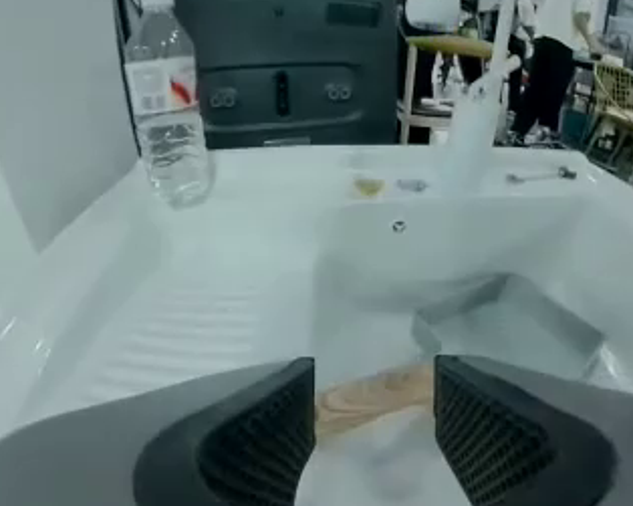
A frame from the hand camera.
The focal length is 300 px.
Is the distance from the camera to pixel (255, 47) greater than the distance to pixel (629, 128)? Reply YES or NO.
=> NO
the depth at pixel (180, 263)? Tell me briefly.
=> Somewhere near 33.6 cm.
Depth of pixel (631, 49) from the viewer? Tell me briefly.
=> The depth is 267.6 cm.
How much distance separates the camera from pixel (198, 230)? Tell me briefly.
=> It's 34.7 cm away.
